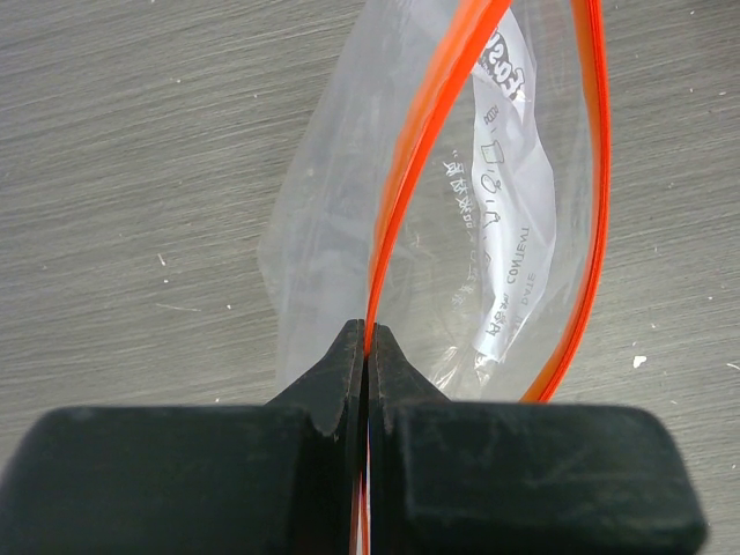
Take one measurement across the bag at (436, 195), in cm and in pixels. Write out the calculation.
Real size ≈ 24.4 cm
Edge pixels: (281, 190), (607, 202)
Size in the image = sqrt((607 - 281)^2 + (202 - 190)^2) = 326 px
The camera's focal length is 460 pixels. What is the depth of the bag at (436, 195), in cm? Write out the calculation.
Depth = focal length * real size / size in the image = 460 * 24.4 / 326 = 34.4 cm
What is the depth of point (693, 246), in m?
0.325
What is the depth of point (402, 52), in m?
0.342
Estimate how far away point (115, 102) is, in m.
0.365
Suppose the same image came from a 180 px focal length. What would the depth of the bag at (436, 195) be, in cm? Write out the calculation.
Depth = focal length * real size / size in the image = 180 * 24.4 / 326 = 13.5 cm
